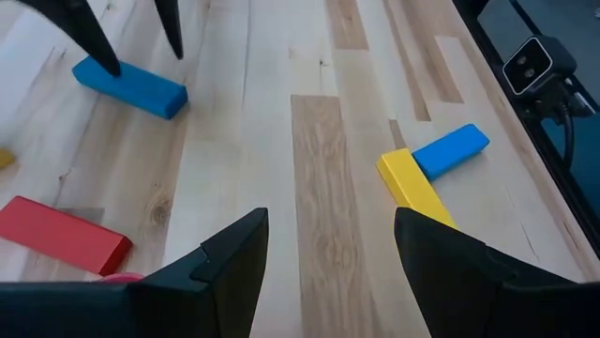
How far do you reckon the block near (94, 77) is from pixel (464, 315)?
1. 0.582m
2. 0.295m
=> 2
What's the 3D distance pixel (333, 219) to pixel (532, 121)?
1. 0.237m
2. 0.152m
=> 1
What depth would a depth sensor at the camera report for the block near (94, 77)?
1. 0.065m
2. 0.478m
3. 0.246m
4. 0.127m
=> 3
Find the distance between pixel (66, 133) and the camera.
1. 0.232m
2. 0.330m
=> 1
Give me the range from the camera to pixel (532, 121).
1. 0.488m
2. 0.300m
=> 2
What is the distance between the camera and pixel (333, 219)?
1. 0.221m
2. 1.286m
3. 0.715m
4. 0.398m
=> 1
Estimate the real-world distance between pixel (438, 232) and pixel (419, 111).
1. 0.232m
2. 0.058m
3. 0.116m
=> 1
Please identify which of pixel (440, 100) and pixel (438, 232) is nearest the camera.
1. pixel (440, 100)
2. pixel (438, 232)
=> 2
